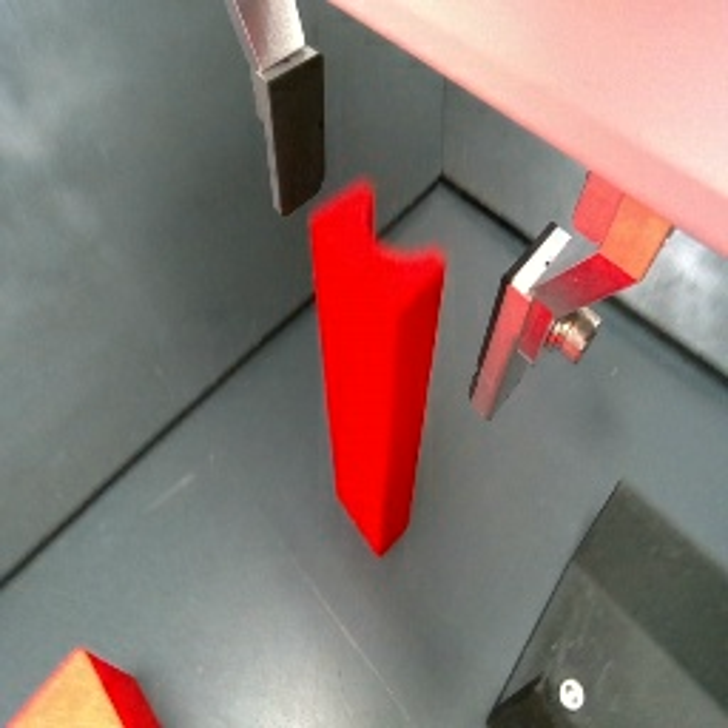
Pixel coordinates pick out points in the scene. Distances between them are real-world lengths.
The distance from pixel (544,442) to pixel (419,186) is 18.5 cm.
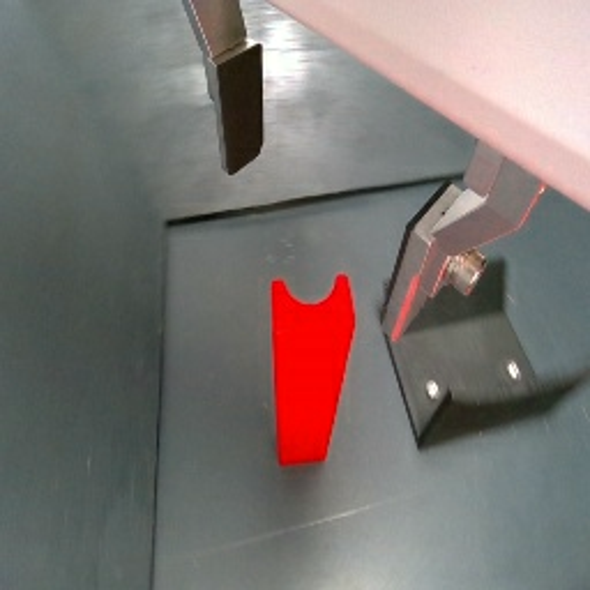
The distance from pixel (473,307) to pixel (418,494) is 14.3 cm.
